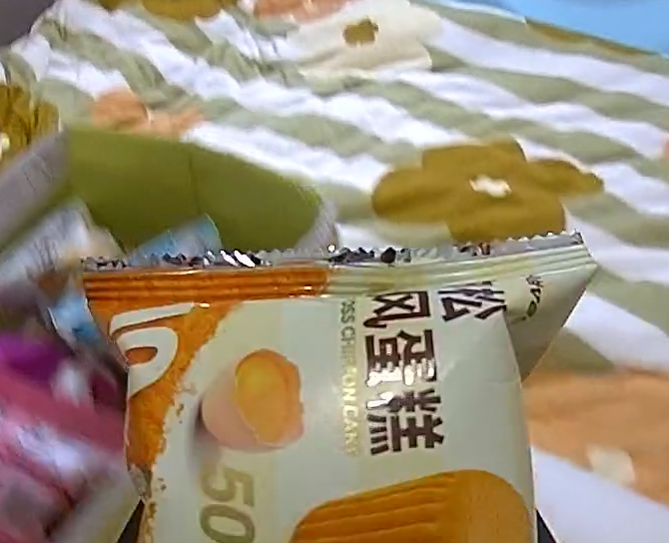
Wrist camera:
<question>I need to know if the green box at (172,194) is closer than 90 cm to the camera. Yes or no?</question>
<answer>Yes</answer>
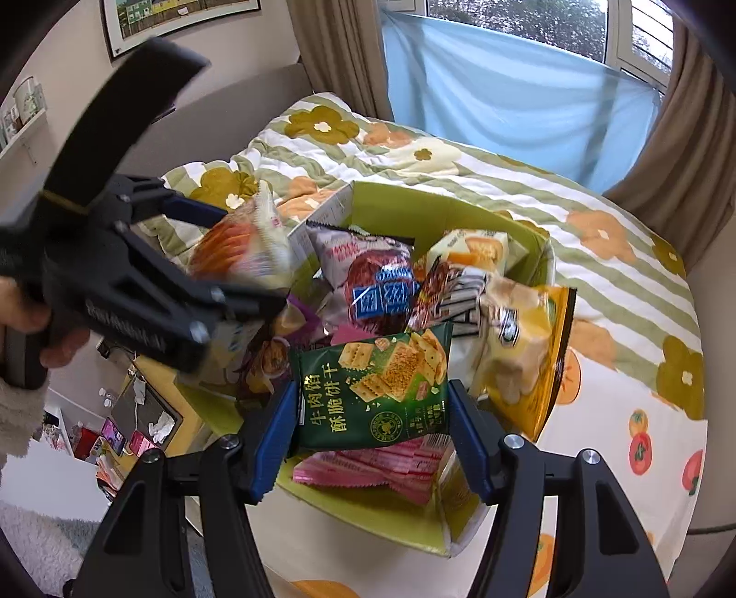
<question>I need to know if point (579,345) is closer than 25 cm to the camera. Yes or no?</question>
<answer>No</answer>
